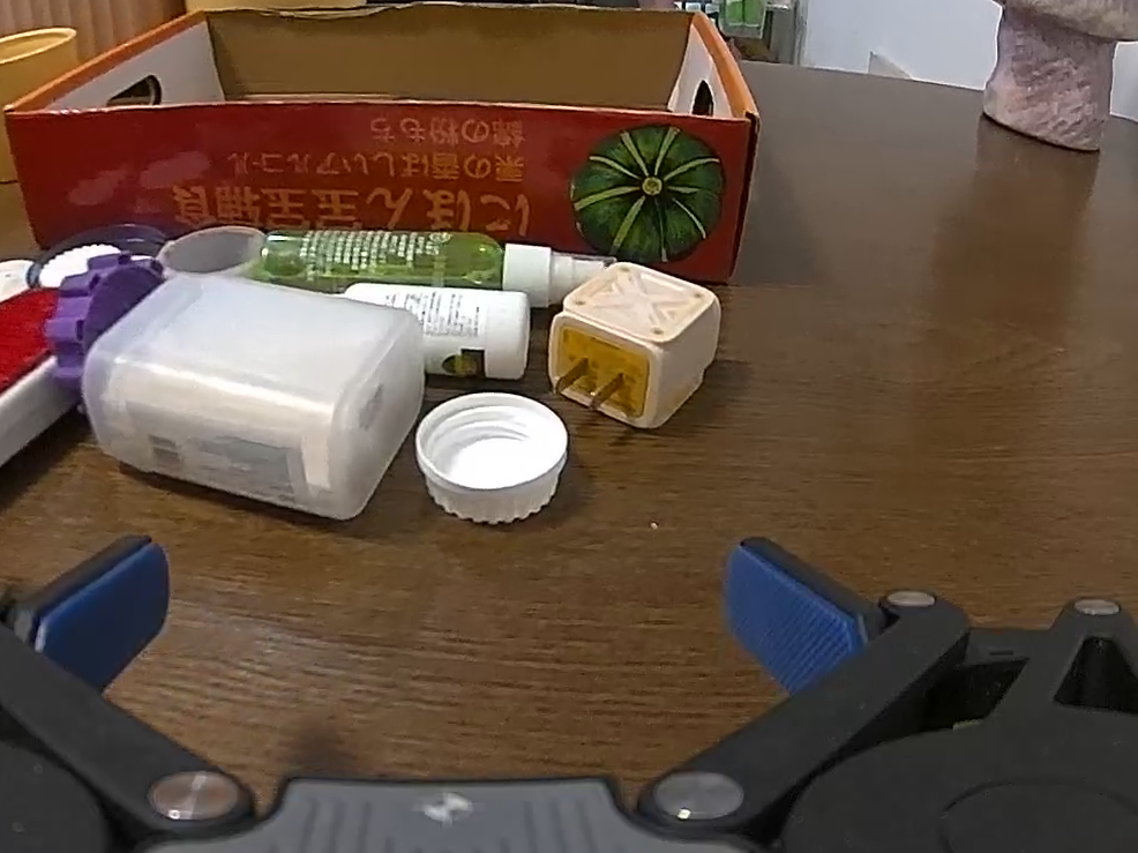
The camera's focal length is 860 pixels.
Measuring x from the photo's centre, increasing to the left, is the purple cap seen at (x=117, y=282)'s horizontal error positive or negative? Positive.
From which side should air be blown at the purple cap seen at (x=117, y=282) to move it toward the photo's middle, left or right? Left.
